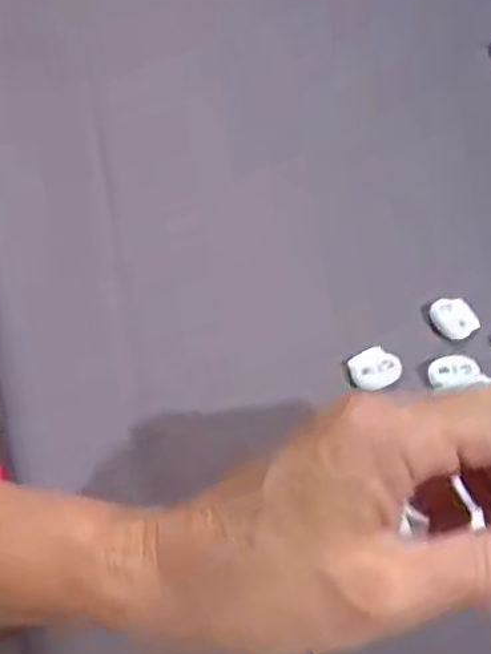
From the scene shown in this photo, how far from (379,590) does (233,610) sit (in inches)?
1.51

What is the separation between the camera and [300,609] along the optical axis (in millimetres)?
185

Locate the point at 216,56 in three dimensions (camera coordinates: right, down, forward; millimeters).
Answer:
(-34, -320, 964)

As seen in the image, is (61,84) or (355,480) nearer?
(355,480)

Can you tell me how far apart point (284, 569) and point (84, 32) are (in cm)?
83.5

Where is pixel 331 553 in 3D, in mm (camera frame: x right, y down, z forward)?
(22, 59, 187)

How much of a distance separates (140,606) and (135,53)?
0.83m

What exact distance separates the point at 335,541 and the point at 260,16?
83.5 centimetres

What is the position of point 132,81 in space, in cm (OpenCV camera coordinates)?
(-13.5, -29.0, 96.2)

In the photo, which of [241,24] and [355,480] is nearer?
[355,480]

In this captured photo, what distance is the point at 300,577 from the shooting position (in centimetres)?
18.5

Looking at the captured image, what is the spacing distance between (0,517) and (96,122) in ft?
2.85

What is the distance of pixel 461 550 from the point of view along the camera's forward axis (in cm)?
19.6

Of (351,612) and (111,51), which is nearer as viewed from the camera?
(351,612)

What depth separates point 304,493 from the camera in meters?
0.19

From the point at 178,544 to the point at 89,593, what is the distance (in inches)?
1.12

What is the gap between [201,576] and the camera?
0.619ft

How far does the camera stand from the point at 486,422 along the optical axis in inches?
7.69

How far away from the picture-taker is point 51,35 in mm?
919

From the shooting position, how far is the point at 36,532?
0.690ft

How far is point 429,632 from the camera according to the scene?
0.25 meters
